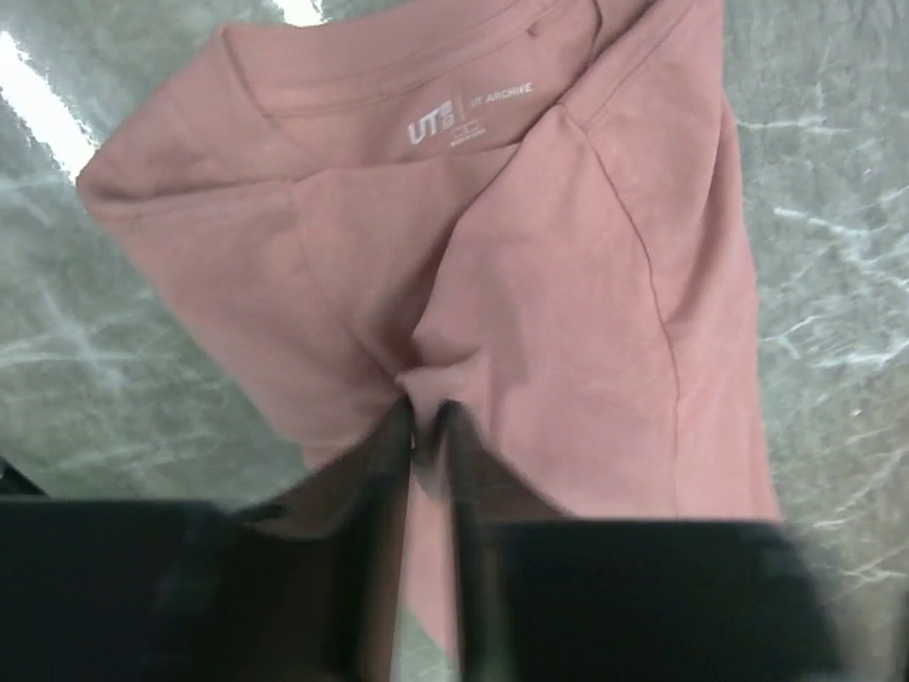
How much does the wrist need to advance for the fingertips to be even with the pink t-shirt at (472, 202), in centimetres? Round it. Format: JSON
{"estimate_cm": 10}
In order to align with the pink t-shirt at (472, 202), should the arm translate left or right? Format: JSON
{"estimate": "right"}
